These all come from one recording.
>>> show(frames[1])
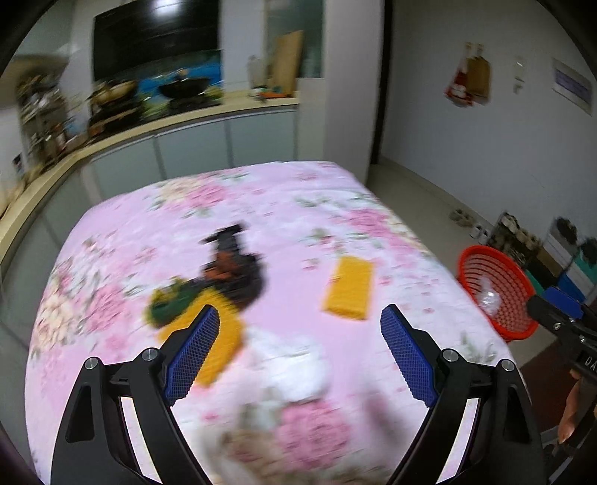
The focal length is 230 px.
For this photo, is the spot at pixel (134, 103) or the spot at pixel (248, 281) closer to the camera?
the spot at pixel (248, 281)
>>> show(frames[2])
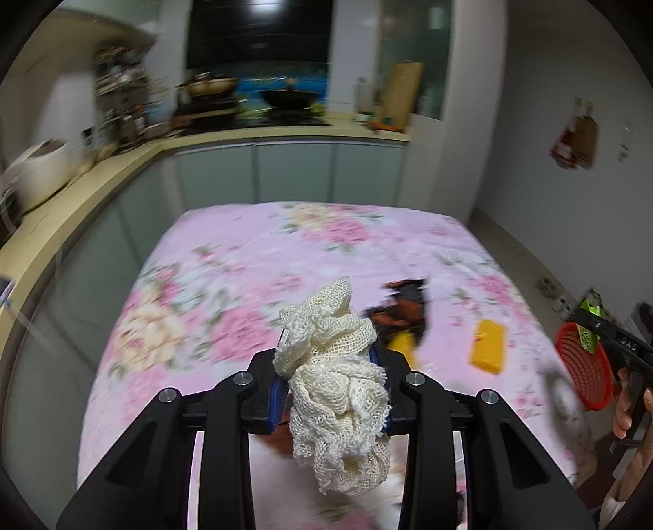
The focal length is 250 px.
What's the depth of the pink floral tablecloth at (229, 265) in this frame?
around 0.366 metres
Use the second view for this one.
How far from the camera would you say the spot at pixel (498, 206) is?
around 1.997 metres
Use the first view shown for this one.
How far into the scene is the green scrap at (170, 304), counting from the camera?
around 0.211 metres
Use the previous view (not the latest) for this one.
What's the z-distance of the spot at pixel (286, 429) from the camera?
around 0.147 metres
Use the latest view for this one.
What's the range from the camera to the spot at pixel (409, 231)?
around 0.489 metres
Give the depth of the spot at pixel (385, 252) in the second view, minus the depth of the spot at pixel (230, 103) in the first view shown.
-0.562 metres
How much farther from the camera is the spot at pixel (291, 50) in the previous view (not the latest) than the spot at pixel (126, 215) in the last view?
0.278 metres
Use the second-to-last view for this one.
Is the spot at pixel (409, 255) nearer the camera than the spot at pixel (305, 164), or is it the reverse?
the spot at pixel (409, 255)
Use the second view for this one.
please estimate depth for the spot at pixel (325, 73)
around 1.237 metres
